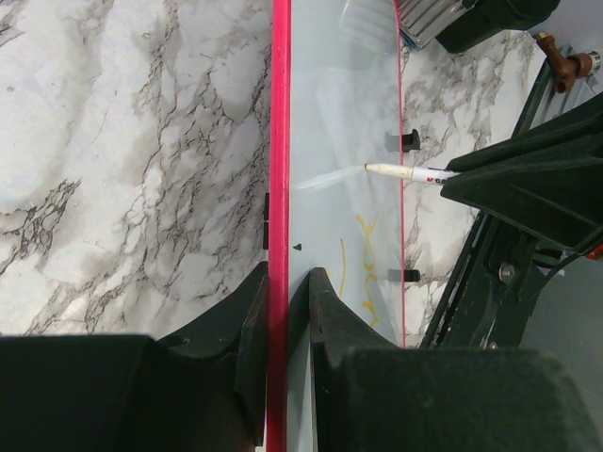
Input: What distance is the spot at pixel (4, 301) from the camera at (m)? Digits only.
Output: 0.264
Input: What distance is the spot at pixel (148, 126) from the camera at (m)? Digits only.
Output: 0.315
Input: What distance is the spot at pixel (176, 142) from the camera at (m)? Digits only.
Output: 0.325
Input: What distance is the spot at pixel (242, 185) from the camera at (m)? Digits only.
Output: 0.348
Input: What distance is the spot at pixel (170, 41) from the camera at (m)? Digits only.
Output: 0.328
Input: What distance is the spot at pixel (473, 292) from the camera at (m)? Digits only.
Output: 0.465
